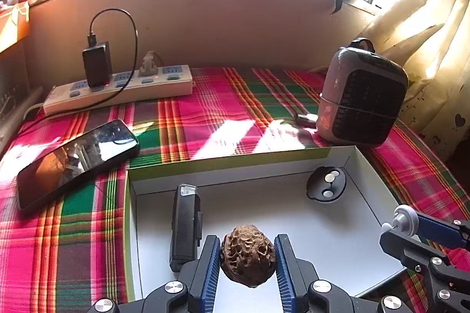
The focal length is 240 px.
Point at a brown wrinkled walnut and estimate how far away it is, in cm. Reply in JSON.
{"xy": [248, 255], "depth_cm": 10.1}
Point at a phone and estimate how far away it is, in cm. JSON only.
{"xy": [78, 163], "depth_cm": 20.6}
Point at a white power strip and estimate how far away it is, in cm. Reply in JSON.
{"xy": [153, 88], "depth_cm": 31.4}
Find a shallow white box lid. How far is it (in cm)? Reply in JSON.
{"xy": [369, 170], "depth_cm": 23.0}
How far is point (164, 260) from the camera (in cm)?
16.7
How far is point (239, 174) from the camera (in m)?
0.22
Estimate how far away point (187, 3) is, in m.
0.35
